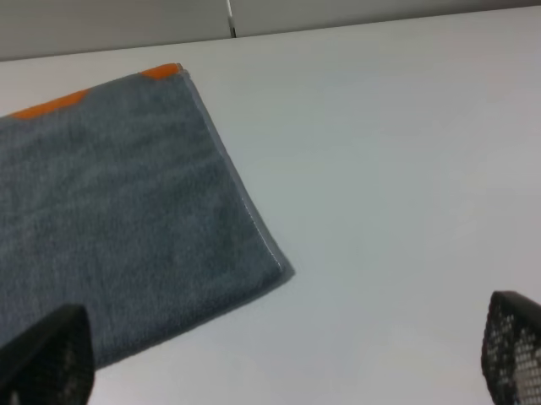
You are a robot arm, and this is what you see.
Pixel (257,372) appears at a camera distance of 38.4 cm.
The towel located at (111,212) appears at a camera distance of 49.0 cm.
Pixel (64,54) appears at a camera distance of 67.8 cm.
